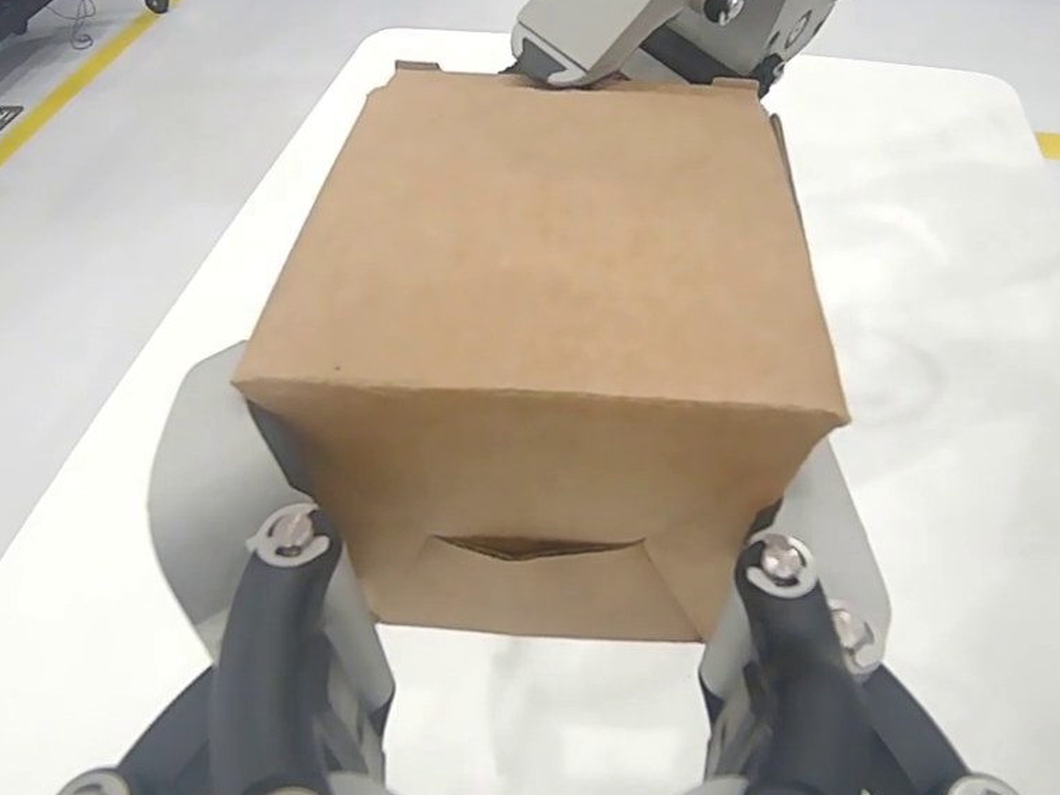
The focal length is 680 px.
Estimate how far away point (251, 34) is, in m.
2.000
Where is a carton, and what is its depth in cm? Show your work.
Pixel: (539, 261)
Edges: (249, 338), (838, 373)
Size in pixels = √((838 - 249)² + (373 - 338)²) = 590 px
Actual size ≈ 7.9 cm
Distance = focal length × actual size / size in pixels = 680 × 7.9 / 590 = 9.1 cm
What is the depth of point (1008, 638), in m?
0.301
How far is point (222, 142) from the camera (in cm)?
165.8
